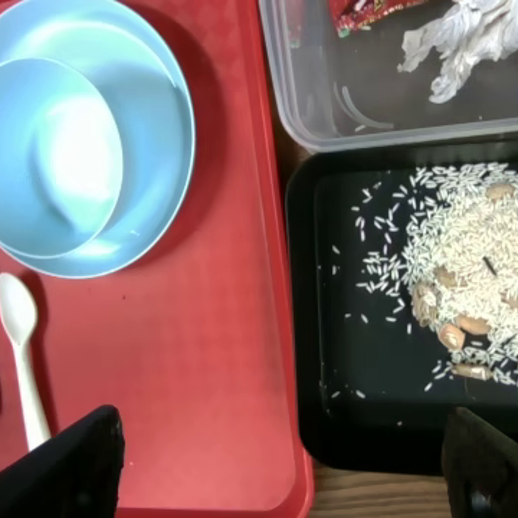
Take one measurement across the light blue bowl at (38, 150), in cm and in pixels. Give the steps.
Real size: about 12.2 cm
Edges: (38, 59), (38, 258)
Size in pixels = 258 - 59 = 199 px
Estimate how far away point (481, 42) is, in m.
0.240
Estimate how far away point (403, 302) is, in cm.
29.1
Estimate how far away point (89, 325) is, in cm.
34.4
